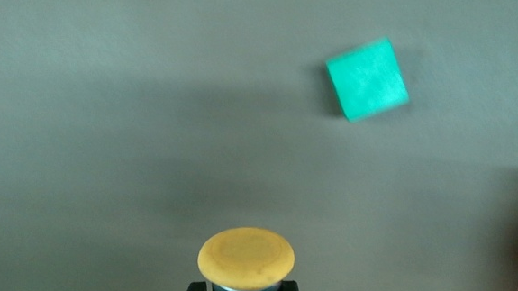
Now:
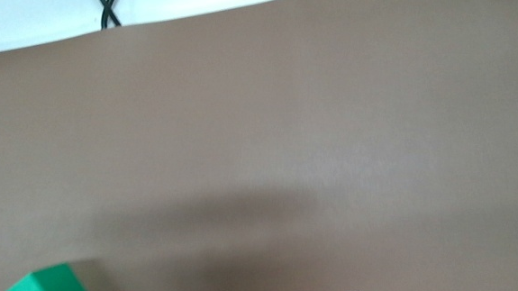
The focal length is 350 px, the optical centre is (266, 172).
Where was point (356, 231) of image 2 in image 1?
out of view
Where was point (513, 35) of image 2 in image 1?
out of view
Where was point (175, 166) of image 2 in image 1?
out of view
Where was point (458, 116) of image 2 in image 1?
out of view
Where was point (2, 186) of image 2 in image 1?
out of view
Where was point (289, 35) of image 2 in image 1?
out of view
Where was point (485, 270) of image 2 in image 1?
out of view
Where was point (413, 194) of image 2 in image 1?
out of view
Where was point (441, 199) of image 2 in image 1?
out of view
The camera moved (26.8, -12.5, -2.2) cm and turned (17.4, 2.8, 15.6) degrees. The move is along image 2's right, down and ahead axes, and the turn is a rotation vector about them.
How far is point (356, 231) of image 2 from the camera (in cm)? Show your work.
Match in image 1: out of view, so can't triangulate
Depth by eye ~ 33.6 cm
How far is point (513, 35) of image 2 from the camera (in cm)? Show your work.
Match in image 1: out of view, so can't triangulate
Depth by eye ~ 33.4 cm
